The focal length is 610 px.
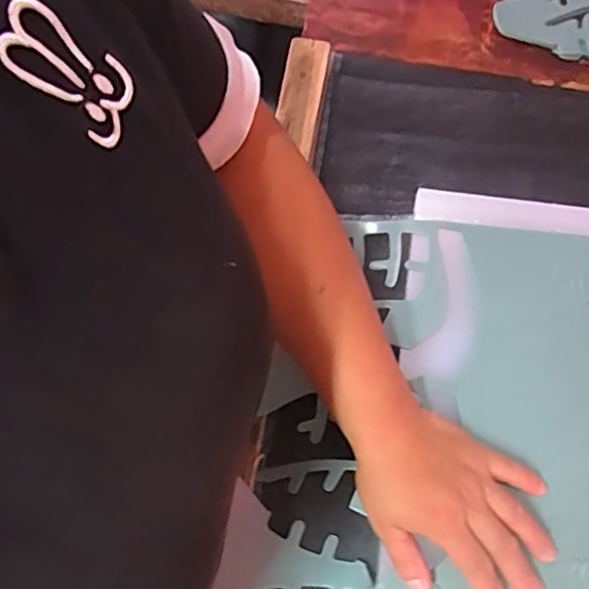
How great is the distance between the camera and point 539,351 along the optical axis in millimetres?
424

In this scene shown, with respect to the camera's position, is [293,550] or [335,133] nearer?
[293,550]

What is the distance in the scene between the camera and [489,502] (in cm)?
36.1

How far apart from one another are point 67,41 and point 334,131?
361 millimetres

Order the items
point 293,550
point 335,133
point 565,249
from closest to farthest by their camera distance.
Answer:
point 293,550 < point 565,249 < point 335,133

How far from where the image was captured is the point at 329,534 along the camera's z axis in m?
0.409

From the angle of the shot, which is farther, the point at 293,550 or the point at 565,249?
the point at 565,249

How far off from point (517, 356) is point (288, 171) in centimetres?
20.7

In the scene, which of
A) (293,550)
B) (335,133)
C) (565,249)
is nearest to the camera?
(293,550)

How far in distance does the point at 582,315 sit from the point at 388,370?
0.165 metres

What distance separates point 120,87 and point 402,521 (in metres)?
0.278

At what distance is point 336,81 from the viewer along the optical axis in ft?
1.823

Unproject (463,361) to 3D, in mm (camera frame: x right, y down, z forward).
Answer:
(121, 49, 422)

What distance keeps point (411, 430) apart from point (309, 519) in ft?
0.343

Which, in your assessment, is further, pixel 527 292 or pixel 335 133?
pixel 335 133

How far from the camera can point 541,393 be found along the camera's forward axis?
41.2 centimetres

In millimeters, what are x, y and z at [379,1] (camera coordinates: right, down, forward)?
(82, -260, 594)

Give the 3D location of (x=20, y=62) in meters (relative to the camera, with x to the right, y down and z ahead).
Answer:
(-0.073, -0.061, 0.189)

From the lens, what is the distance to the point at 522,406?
0.407 metres

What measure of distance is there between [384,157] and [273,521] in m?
0.307

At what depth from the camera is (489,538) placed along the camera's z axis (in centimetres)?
35.5

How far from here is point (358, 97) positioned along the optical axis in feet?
1.809

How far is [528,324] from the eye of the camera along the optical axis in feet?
1.414
